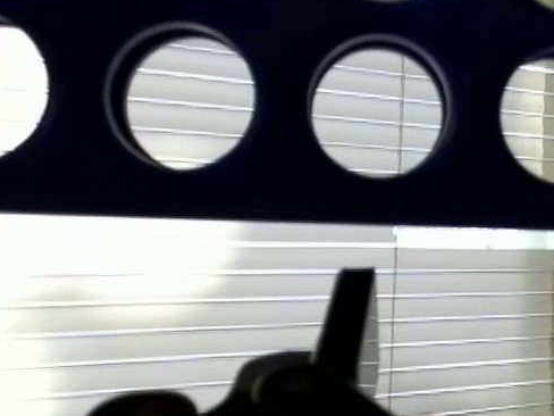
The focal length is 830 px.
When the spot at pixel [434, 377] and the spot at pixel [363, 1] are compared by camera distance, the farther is the spot at pixel [434, 377].
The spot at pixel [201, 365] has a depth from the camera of 654 millimeters.
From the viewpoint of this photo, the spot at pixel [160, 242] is 643 millimeters away.
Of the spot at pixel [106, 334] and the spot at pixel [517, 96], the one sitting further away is the spot at pixel [517, 96].
